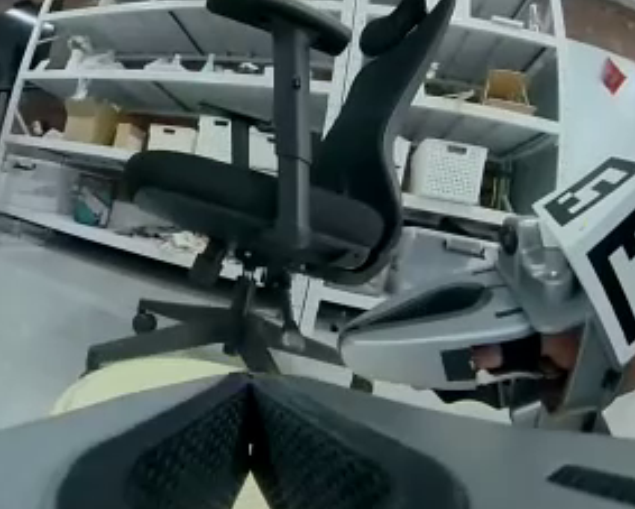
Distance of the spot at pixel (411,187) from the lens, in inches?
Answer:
54.7 inches
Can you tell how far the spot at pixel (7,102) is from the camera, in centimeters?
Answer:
172.8 centimeters
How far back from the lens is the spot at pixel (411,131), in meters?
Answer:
1.624 meters
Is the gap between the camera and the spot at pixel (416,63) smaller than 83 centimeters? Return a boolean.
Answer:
true
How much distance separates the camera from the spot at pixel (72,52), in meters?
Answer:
1.537 meters
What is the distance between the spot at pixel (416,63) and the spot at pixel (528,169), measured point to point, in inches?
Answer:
56.0 inches
